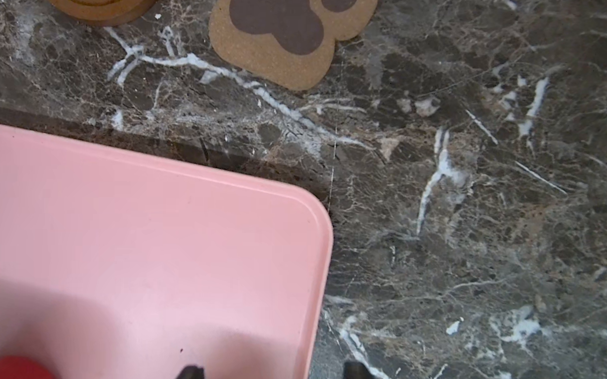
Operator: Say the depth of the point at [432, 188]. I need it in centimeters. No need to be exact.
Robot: Looks like 24 centimeters.
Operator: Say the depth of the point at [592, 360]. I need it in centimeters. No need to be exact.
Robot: Looks like 25 centimeters.
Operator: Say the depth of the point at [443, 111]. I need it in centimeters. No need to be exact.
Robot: Looks like 24 centimeters.
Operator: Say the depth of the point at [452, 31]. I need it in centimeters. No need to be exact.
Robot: Looks like 24 centimeters.
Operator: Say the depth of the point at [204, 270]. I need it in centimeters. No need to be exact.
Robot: Looks like 24 centimeters.
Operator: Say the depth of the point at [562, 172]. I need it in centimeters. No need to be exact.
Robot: Looks like 24 centimeters.
